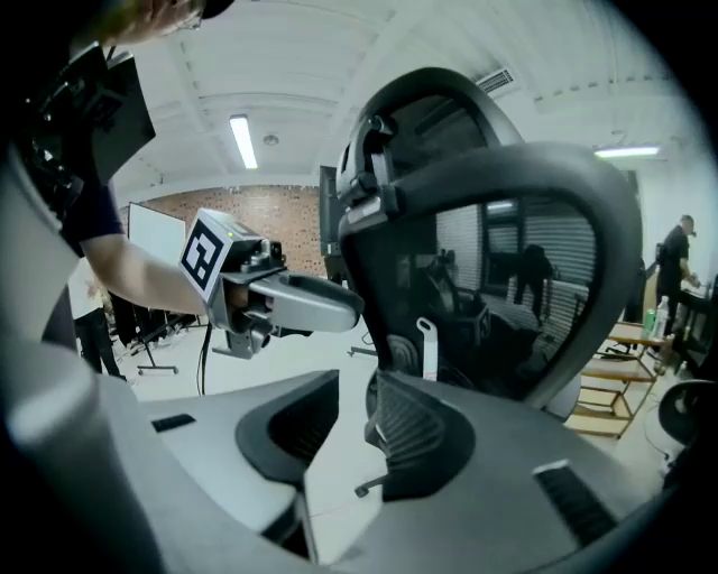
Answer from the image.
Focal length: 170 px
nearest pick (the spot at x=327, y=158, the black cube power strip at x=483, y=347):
Not in this picture.
viewer distance to the spot at x=211, y=200:
2.40 metres.
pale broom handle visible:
No.
white strip position in the image:
x=430, y=352
